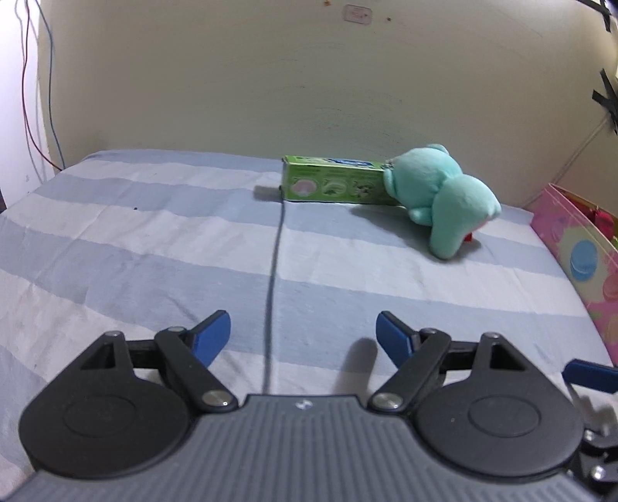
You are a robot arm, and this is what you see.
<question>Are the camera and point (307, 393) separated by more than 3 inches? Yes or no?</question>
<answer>yes</answer>
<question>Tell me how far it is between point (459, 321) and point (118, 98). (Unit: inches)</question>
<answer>19.0</answer>
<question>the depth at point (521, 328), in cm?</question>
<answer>15.9</answer>
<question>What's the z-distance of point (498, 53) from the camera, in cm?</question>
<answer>23.5</answer>
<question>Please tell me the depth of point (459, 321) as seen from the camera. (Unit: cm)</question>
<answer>16.4</answer>
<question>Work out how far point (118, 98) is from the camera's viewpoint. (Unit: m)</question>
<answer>0.318</answer>
